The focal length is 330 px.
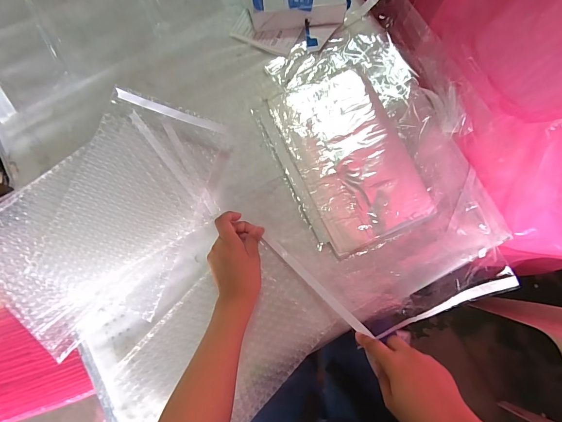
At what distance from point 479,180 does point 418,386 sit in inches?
13.34

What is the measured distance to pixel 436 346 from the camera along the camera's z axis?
3.985 ft

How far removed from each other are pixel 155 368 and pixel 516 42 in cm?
60.7

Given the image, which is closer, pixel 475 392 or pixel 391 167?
pixel 391 167

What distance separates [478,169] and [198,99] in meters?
0.458

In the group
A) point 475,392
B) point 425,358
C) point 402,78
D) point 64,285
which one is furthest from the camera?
point 475,392

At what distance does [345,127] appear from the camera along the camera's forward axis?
0.517 meters

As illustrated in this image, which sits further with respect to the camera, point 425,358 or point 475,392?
point 475,392

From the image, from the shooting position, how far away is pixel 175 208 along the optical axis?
479 millimetres

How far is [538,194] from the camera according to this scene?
1.474ft

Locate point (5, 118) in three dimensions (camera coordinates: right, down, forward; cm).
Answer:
(-45.1, -15.1, 54.1)

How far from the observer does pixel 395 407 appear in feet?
1.135

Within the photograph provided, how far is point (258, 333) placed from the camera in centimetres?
47.9

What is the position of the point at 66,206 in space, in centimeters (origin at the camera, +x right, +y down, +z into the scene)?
(-31.0, -0.6, 47.8)

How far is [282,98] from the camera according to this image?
1.741 feet

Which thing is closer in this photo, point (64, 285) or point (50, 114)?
point (64, 285)

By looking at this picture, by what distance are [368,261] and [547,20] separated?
339 millimetres

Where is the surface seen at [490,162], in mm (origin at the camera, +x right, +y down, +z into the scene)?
(309, -71, 487)

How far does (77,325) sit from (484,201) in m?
0.635

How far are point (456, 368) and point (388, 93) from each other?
112.7cm

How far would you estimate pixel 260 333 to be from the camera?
0.479m

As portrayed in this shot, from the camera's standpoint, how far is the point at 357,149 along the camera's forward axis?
511 millimetres

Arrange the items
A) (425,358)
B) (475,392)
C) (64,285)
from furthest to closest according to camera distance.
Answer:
(475,392) > (64,285) > (425,358)
